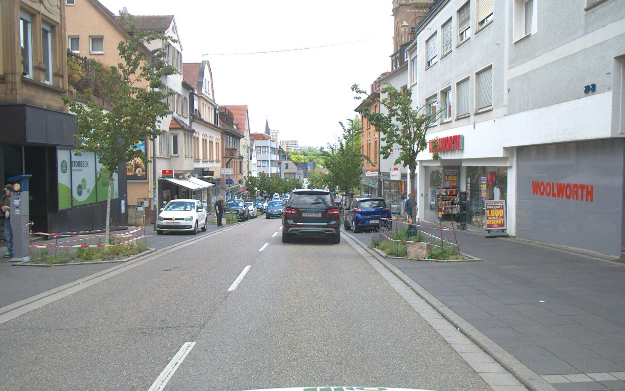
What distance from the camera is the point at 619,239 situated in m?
11.5

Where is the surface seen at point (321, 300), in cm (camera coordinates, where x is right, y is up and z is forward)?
(6, -151, 767)

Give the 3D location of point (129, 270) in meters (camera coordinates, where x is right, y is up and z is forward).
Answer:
(-4.12, -1.63, 11.51)

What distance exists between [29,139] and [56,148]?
3.32m

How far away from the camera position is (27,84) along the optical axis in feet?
49.6

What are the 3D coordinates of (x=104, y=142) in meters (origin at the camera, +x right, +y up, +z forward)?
(-5.82, 1.30, 14.35)

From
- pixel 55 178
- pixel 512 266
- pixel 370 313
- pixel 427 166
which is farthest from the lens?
pixel 427 166

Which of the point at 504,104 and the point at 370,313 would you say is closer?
the point at 370,313

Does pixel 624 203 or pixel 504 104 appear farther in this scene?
pixel 504 104

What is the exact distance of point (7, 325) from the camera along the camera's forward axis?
6694 millimetres

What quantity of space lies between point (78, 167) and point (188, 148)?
17.1 meters

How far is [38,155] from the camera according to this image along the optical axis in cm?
1783

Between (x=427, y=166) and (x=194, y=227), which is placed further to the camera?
(x=427, y=166)

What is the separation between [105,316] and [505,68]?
14441 millimetres

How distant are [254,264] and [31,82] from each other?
352 inches

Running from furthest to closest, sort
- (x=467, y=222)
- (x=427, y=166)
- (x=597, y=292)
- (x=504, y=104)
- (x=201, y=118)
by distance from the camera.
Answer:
(x=201, y=118)
(x=427, y=166)
(x=467, y=222)
(x=504, y=104)
(x=597, y=292)

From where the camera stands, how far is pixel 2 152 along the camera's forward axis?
15036mm

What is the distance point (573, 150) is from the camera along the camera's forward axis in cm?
1345

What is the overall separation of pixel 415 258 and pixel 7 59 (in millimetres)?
12299

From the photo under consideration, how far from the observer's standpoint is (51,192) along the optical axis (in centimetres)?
1807

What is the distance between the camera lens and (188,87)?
133ft

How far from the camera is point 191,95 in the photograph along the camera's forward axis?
43528mm

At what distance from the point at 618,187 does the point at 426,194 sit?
17.8 m
